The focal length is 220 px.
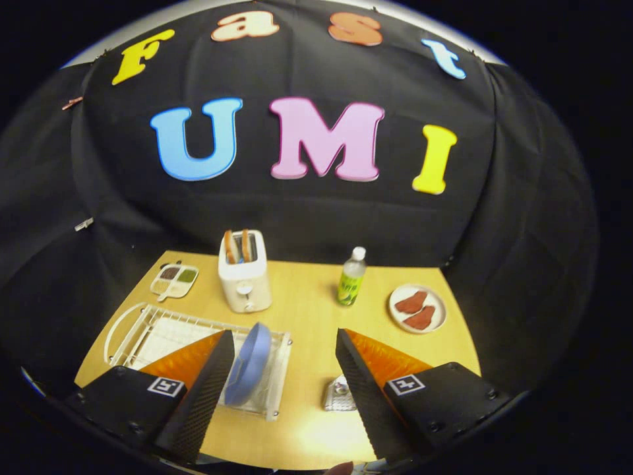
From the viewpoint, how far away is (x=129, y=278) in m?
0.764

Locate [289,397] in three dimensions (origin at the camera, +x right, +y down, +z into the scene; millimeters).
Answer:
(-43, 381, 329)

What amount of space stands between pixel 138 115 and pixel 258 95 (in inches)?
18.81

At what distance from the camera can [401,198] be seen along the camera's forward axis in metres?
0.756

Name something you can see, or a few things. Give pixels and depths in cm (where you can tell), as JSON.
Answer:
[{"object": "small metal mesh basket", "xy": [339, 394]}, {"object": "clear bottle", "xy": [351, 278]}, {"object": "white wire dish rack", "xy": [139, 329]}, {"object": "four-compartment dish", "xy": [175, 280], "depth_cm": 61.4}, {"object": "small plate", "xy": [417, 308], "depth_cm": 57.6}, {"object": "white toaster", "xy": [243, 272], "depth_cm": 48.6}]

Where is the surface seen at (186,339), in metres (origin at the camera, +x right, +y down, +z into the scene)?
(-0.320, 0.295, 0.413)

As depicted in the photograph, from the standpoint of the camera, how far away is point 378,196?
747 millimetres

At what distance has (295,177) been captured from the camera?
694 mm

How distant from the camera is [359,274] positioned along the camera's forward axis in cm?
53.0

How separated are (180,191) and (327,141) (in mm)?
569

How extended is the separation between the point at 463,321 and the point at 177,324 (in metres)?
0.863

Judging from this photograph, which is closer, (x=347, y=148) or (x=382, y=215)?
(x=347, y=148)

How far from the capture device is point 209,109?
1.719ft

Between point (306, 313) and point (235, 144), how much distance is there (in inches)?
25.15

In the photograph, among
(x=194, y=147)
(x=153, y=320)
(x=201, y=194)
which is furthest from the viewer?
(x=201, y=194)

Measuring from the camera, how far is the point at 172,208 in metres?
0.725

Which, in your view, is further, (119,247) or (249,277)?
(119,247)

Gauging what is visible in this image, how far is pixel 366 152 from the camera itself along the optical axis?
0.654 meters
